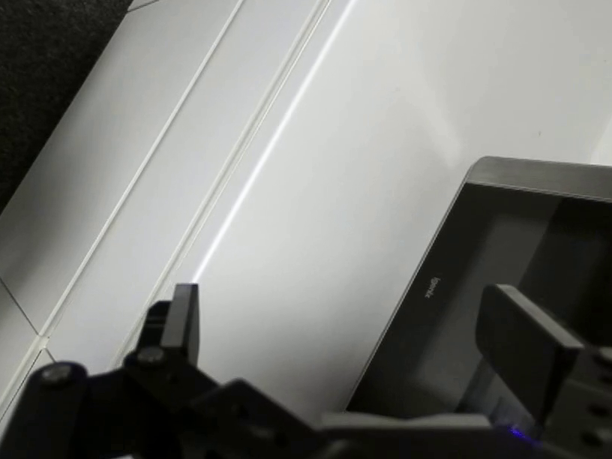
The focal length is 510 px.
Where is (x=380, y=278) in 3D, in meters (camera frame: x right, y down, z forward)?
(0.087, 0.059, 0.628)

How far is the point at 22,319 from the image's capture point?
0.679m

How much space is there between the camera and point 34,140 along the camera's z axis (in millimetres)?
1165

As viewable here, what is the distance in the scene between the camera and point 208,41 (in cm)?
71.7

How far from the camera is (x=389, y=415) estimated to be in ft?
1.908

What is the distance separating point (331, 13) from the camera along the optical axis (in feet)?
1.751

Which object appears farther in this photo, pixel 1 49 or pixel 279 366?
pixel 1 49

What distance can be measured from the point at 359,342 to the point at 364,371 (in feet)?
0.132

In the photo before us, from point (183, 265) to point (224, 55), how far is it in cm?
31.8

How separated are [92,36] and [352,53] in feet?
3.064

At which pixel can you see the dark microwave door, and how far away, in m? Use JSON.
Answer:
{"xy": [588, 255], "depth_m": 0.550}

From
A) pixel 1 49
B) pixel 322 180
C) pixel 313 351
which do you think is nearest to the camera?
pixel 322 180

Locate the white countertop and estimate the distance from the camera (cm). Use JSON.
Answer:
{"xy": [298, 269], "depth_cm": 53.9}

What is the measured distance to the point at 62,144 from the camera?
3.162ft

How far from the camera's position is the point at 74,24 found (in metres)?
1.178

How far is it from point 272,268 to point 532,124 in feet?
1.582

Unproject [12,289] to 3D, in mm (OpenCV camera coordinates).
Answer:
(-469, 95, 767)

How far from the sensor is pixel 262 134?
0.506 metres

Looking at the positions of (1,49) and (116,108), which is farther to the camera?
(1,49)
